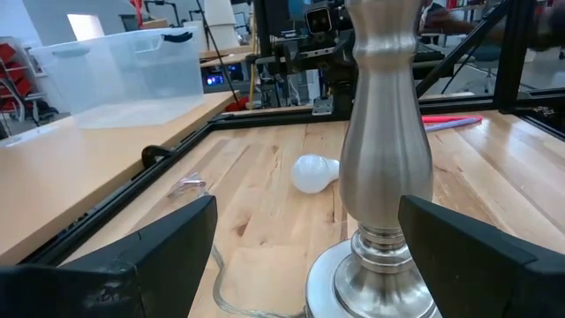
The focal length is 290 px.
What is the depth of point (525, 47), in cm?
54.7
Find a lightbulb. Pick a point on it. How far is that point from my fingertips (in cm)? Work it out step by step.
Where the fingertips would meet: at (311, 211), depth ≈ 11.0 cm
Lightbulb: at (314, 169), depth ≈ 41.6 cm
Ahead = object depth - fingertip depth = 41.6 - 11.0 = 30.6 cm
Right of the fingertips ≈ 3.3 cm
Down from the fingertips ≈ -0.8 cm
Straight-line distance = √(ahead² + right² + down²) = √(30.6² + 3.3² + (-0.8)²) = 30.8 cm
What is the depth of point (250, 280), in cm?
28.0
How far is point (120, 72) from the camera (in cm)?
75.1
